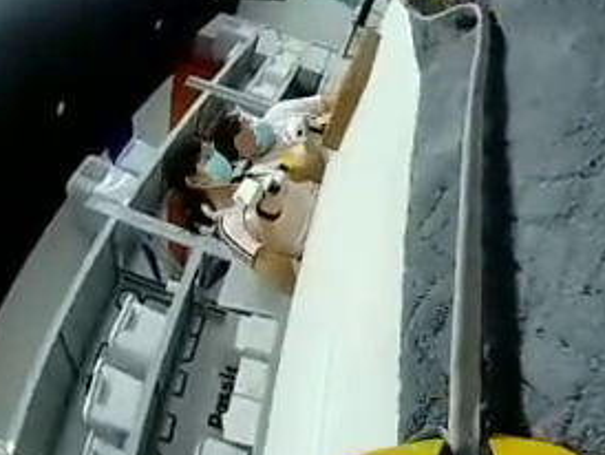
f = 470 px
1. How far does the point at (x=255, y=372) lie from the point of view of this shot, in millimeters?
Estimated at 2440 millimeters.
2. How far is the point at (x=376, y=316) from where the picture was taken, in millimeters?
Maybe 296 millimeters.
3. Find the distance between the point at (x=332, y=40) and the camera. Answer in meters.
4.917 meters or so.
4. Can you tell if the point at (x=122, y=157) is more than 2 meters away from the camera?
Yep.
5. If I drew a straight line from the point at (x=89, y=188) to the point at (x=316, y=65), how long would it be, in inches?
I get 106.9 inches.
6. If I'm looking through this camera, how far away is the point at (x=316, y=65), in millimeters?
Estimated at 4543 millimeters.
